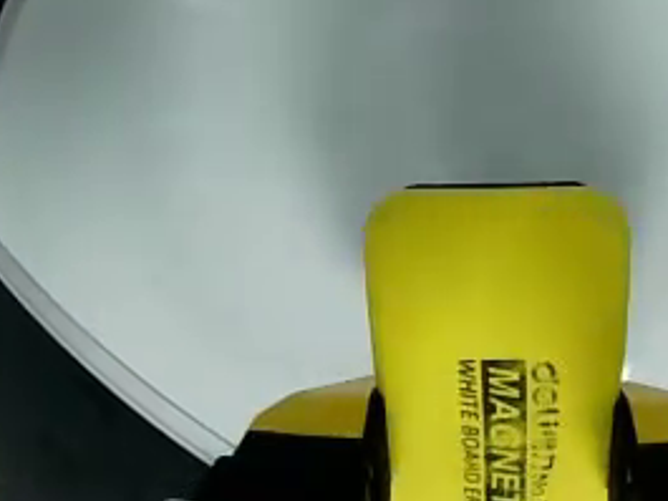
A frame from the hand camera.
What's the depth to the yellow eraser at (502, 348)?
9.0 cm

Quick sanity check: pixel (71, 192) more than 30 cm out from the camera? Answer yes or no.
no

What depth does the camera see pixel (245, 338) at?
18.6 cm

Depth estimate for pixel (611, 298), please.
8.4 cm

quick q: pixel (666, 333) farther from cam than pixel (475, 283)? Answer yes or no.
yes

